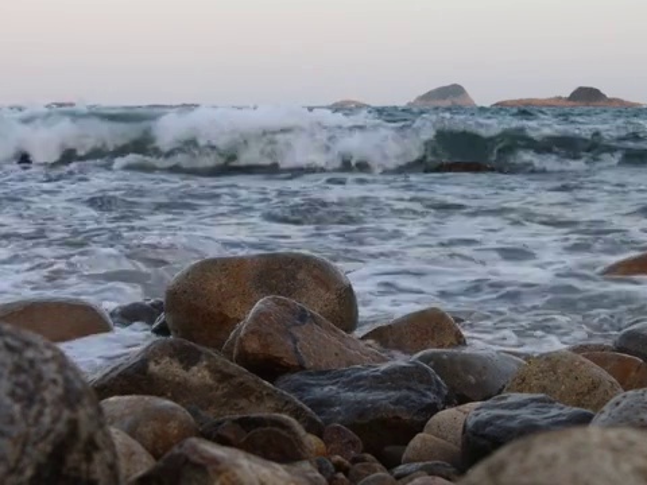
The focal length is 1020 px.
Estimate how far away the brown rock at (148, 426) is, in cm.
238.5
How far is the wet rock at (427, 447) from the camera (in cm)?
280.3
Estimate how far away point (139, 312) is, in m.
5.098
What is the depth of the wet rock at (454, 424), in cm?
298.6
